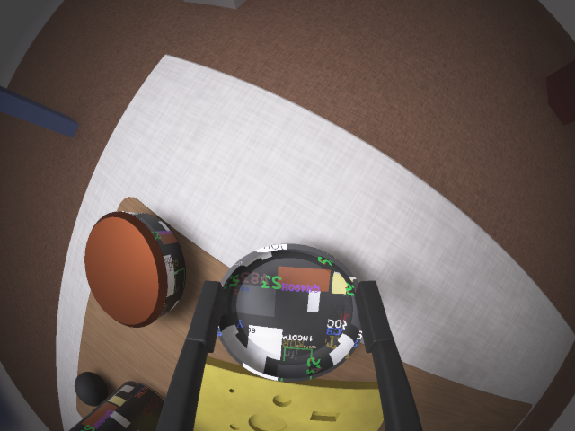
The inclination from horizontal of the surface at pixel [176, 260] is 90 degrees.
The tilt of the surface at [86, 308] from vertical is 85 degrees.
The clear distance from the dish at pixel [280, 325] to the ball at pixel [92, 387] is 7 in.
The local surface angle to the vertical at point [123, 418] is 0 degrees.
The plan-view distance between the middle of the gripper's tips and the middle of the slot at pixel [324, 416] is 5 in.
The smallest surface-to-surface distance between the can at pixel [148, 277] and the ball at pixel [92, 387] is 5 in.
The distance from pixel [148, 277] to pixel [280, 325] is 4 in.
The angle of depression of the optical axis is 86 degrees.
